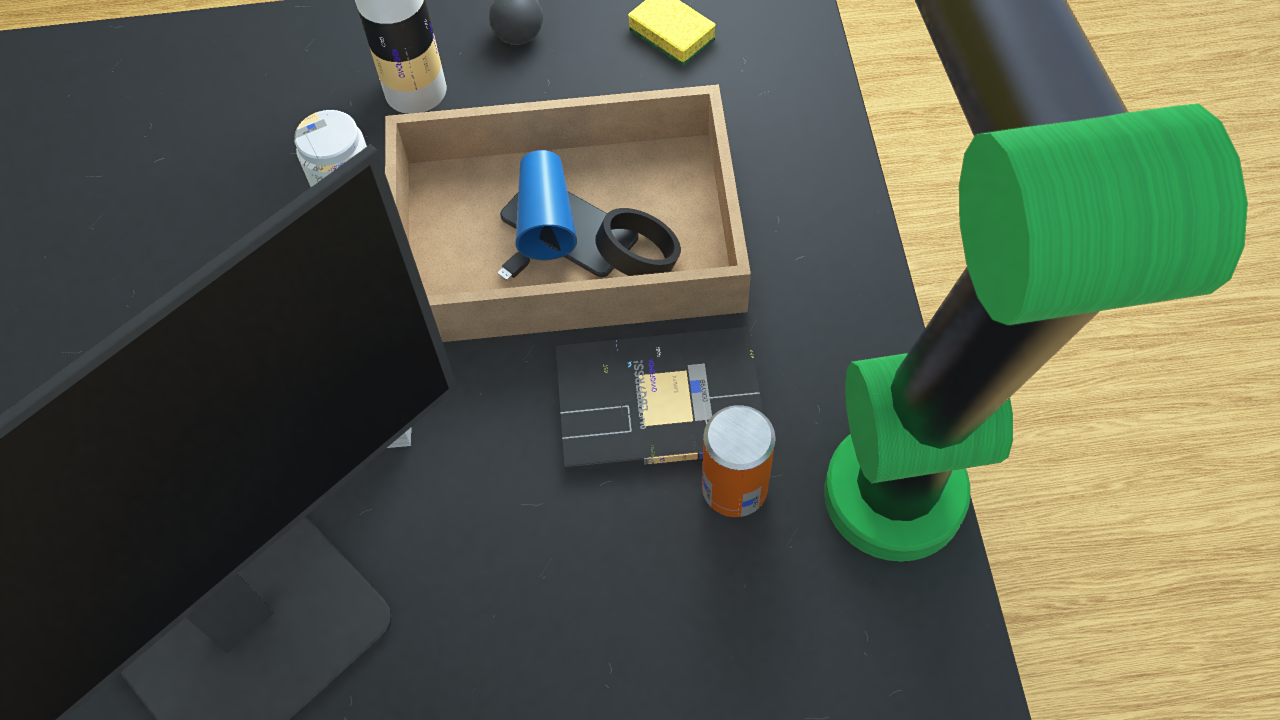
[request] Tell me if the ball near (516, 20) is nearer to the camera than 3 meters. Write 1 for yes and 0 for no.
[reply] 1
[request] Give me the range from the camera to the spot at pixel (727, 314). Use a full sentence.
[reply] The image puts the spot at pixel (727, 314) at a depth of 1.33 meters.
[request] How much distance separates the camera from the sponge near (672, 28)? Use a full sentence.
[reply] The sponge near (672, 28) lies at roughly 1.50 meters from the camera.
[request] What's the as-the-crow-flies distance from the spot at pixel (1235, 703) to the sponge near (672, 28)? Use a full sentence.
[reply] In the real scene, the spot at pixel (1235, 703) and the sponge near (672, 28) are separated by 1.24 meters, point to point.
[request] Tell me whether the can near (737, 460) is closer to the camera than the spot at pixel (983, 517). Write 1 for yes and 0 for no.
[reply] 1
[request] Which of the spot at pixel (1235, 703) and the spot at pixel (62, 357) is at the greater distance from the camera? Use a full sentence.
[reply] Of the pair the spot at pixel (1235, 703) and the spot at pixel (62, 357), the one farther out is the spot at pixel (1235, 703).
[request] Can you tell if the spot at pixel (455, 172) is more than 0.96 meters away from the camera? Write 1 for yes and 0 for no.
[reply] 1
